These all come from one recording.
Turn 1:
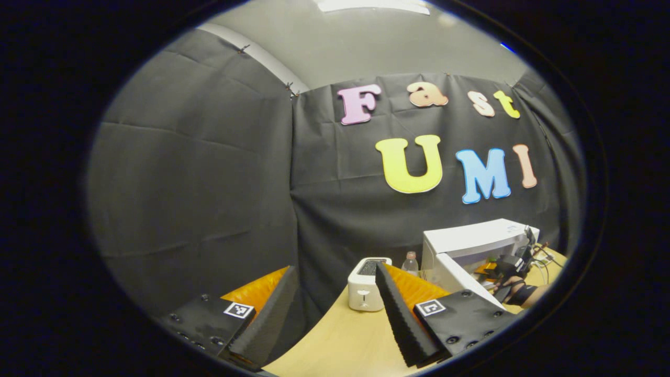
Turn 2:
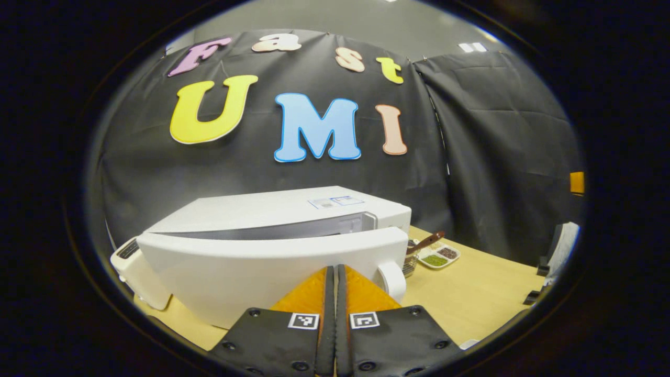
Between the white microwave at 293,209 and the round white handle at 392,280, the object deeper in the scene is the white microwave.
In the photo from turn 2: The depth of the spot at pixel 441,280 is 0.355 m.
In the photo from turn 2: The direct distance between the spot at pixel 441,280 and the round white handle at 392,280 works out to 0.403 m.
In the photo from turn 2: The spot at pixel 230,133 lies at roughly 0.469 m from the camera.
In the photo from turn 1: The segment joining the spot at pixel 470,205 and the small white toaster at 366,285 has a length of 0.698 m.
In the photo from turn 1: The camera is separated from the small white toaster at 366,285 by 0.451 m.
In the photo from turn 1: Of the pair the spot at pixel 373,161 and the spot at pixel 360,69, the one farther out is the spot at pixel 360,69.
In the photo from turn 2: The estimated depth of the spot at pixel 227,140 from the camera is 0.468 m.
